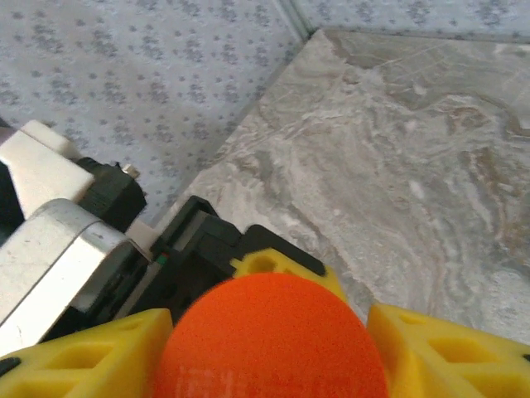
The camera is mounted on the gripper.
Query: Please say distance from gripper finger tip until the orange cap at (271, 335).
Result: 1.1 inches
